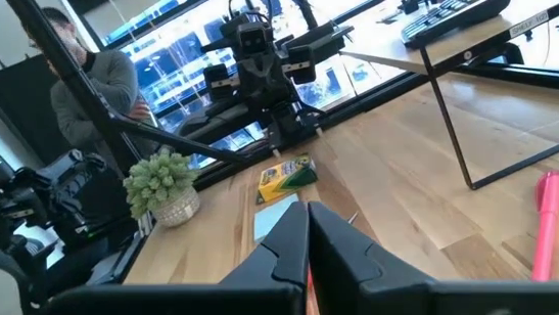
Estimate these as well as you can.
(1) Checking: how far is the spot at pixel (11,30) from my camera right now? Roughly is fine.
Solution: About 267 centimetres from the camera.
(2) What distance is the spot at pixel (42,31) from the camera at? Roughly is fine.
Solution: It's 63 centimetres away.
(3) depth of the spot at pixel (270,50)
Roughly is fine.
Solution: 57 centimetres from the camera.
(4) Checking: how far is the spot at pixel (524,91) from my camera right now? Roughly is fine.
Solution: About 49 centimetres.
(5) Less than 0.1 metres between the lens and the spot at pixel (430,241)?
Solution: nope
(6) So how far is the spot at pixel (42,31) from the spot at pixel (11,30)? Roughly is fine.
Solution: Approximately 277 centimetres.
